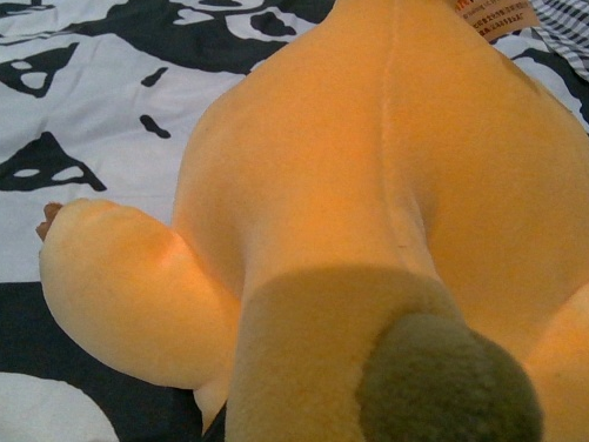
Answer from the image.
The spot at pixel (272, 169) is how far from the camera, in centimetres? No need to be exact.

Looks like 9 centimetres.

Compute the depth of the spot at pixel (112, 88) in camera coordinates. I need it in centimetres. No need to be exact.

Estimated at 37 centimetres.

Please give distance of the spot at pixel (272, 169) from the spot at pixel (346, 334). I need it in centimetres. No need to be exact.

4 centimetres or so.

